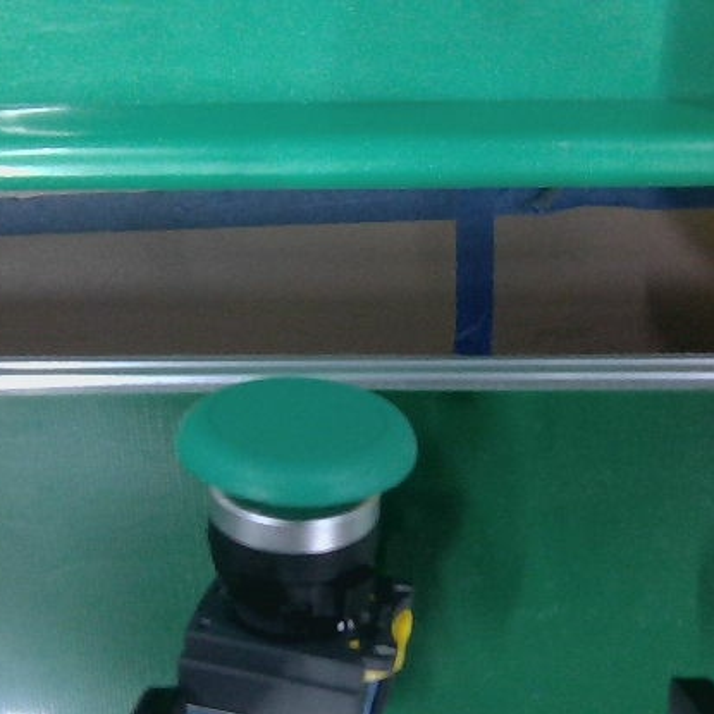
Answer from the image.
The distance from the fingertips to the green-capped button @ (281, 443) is 6.6 centimetres.
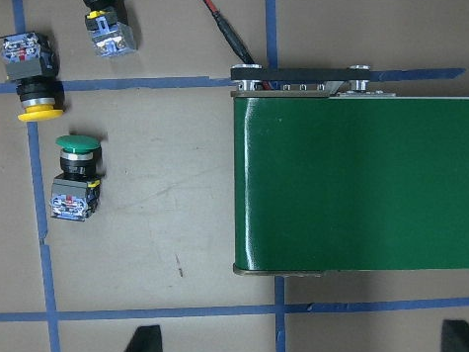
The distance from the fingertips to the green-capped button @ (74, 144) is 33.1 centimetres.
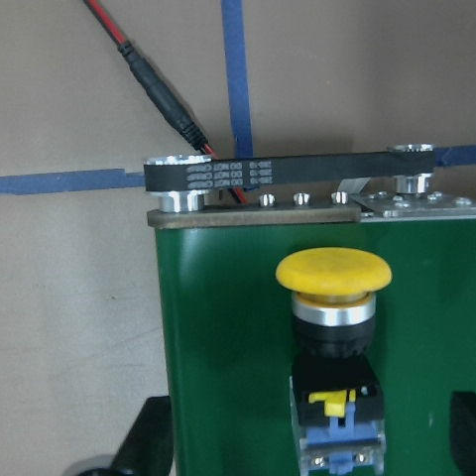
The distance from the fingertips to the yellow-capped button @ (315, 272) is 4.6 centimetres.
